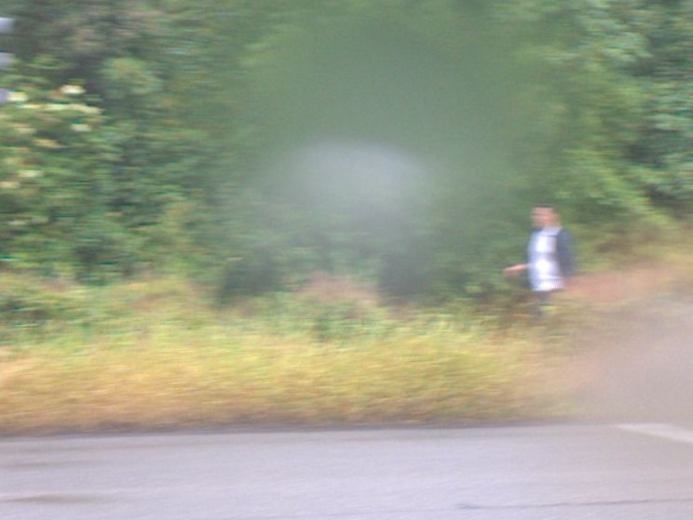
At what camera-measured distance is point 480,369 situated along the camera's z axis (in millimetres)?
13760

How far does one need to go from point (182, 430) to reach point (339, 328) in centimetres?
189

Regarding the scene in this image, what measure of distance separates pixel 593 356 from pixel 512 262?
5.33 meters

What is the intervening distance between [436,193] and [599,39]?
548 cm

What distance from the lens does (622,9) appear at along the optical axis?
88.1 feet

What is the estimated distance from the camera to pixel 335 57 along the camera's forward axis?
20.6 meters

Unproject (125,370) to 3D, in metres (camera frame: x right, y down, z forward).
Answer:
(-1.75, 0.83, 12.71)

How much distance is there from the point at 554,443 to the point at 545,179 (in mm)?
9884

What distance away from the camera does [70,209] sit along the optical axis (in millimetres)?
21046

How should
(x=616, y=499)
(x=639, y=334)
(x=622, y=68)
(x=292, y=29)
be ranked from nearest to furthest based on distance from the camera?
(x=616, y=499), (x=639, y=334), (x=292, y=29), (x=622, y=68)

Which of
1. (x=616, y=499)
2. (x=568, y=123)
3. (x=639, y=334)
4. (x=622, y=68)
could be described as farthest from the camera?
(x=622, y=68)

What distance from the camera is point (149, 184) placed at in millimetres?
22392

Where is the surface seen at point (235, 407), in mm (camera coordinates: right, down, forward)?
(-885, 1126, 12970)

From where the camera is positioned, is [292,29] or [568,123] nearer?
[292,29]

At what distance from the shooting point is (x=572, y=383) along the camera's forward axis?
14217 mm

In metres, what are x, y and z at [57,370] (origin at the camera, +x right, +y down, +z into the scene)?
(-2.27, 0.83, 12.66)

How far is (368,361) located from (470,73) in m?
9.73

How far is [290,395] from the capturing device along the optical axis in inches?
517

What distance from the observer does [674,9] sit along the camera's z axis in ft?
94.4

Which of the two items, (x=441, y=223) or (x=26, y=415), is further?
(x=441, y=223)

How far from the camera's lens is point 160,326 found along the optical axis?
13.7 m

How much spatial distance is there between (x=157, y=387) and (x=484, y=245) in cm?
900
